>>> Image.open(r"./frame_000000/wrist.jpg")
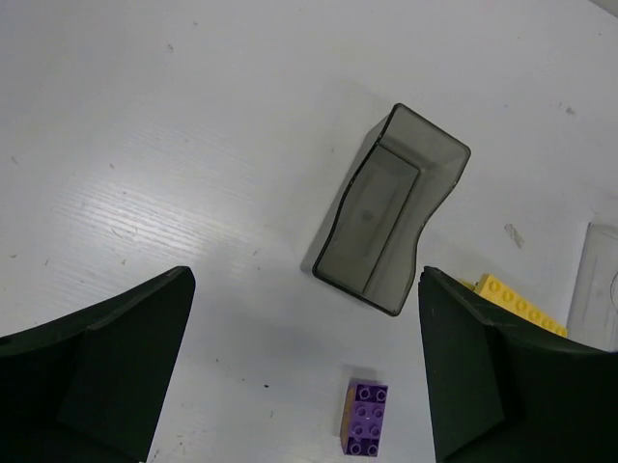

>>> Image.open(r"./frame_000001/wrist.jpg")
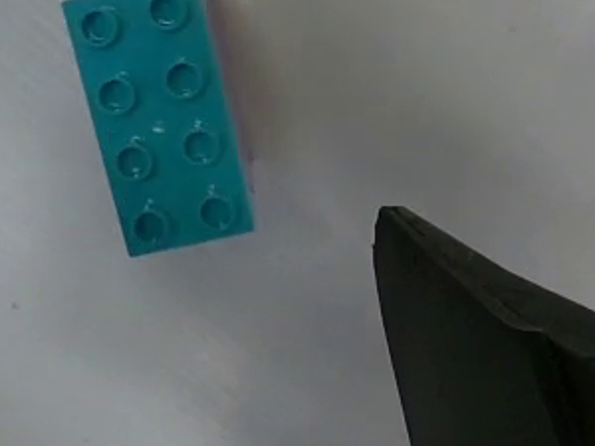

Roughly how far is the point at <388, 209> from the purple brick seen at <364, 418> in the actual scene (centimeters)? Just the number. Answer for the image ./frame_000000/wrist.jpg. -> 19.3
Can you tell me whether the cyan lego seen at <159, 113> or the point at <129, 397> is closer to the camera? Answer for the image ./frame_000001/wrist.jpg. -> cyan lego seen at <159, 113>
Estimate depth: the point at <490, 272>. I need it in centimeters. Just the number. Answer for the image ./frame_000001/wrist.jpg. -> 11.3
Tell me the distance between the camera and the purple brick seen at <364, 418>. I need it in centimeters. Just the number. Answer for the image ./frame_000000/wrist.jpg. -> 33.4
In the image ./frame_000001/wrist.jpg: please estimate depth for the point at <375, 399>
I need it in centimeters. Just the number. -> 28.7
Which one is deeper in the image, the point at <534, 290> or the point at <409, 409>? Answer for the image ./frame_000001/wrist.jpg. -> point at <409, 409>
